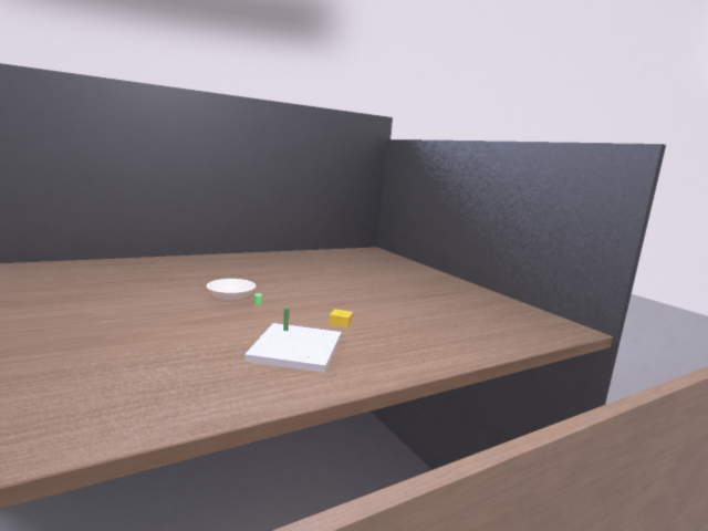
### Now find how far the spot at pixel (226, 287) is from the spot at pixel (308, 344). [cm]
41.8

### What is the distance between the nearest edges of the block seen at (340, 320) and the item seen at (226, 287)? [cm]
22.9

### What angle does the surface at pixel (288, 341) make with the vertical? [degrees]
90

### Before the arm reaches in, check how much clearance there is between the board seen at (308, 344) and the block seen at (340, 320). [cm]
6.9

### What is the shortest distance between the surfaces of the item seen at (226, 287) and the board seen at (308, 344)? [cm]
17.8

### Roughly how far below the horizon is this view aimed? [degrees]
14

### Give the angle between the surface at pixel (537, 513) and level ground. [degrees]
90

